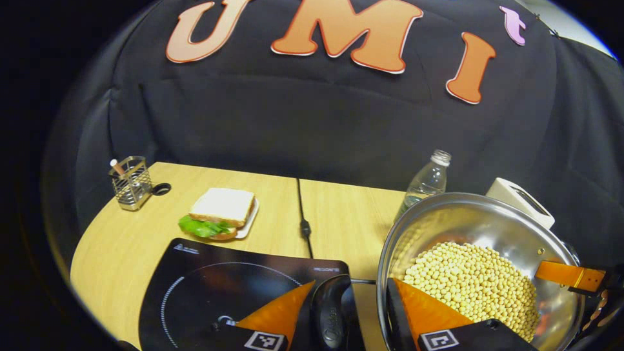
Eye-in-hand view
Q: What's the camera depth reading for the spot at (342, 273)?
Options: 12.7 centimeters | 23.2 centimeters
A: 23.2 centimeters
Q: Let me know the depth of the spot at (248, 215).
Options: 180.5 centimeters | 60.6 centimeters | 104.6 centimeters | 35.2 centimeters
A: 35.2 centimeters
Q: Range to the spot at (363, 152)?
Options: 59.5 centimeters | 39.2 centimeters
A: 59.5 centimeters
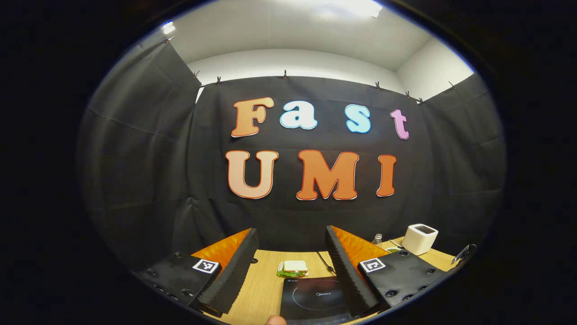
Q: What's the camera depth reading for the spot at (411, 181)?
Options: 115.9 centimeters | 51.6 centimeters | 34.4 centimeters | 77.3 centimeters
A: 77.3 centimeters
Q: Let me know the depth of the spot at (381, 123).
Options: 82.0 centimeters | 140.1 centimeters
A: 82.0 centimeters
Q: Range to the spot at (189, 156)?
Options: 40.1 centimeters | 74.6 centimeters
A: 74.6 centimeters
